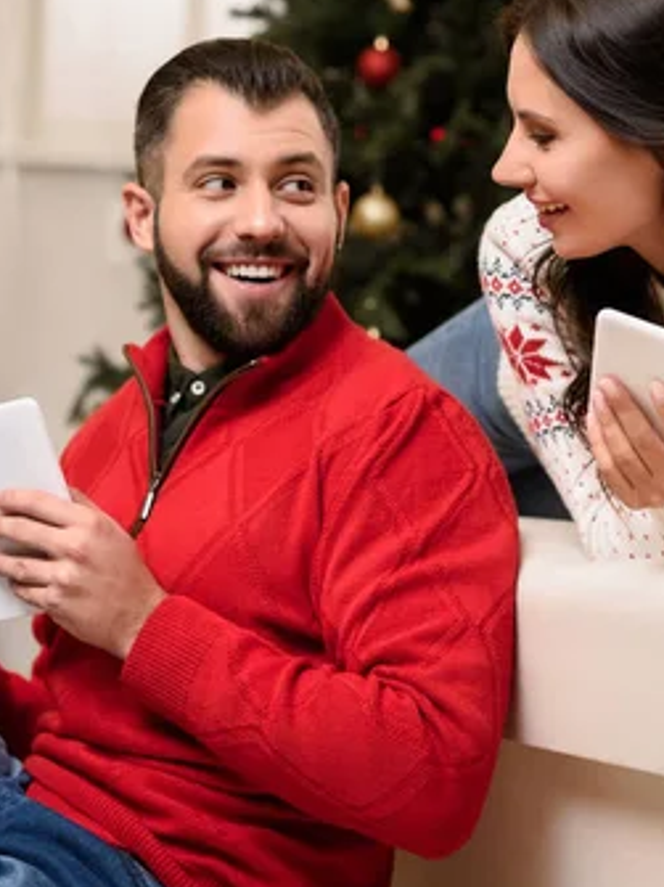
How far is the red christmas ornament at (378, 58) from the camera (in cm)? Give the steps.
Endpoints: (393, 47), (361, 80)
True size ≈ 7.2 cm
Apparent size = √((393 - 361)² + (80 - 47)²) = 46 px
Focal length ≈ 1940 px
Depth = focal length · true size / apparent size = 1940 · 7.2 / 46 = 303.7 cm
